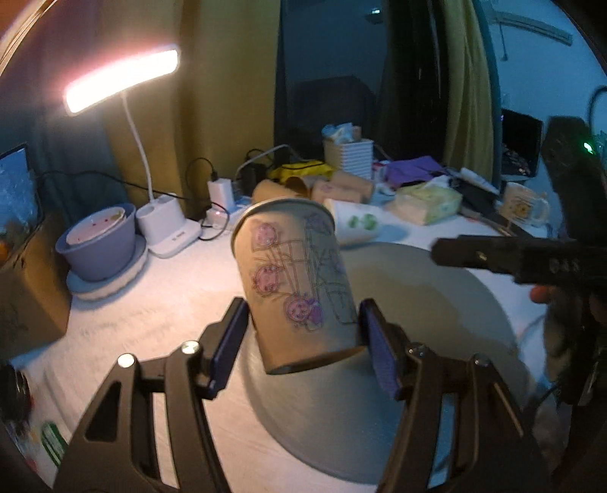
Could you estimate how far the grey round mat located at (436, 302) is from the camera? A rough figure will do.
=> 0.24 metres.
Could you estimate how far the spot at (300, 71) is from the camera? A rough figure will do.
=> 0.50 metres.
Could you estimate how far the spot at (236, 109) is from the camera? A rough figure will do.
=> 0.39 metres.
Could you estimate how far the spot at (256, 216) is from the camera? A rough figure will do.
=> 0.12 metres.
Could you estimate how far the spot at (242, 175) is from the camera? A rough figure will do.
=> 0.45 metres.
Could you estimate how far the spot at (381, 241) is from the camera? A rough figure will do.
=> 0.36 metres.
